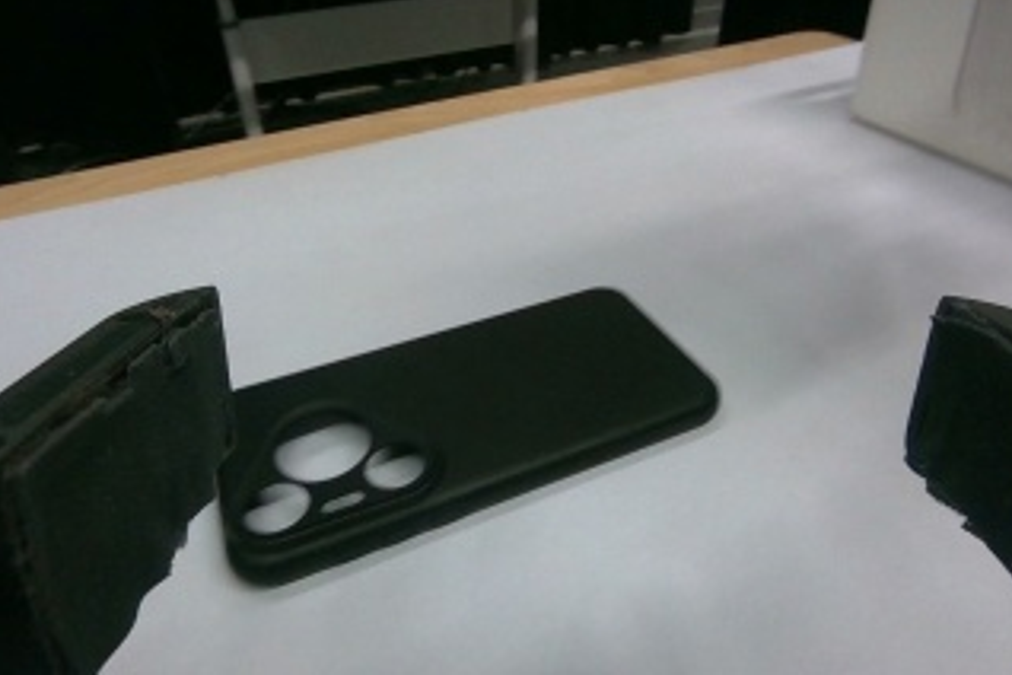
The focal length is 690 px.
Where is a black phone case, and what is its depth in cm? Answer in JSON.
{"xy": [526, 396], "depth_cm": 23.5}
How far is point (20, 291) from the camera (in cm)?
30.5
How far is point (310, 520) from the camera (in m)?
0.193
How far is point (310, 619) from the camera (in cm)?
18.2
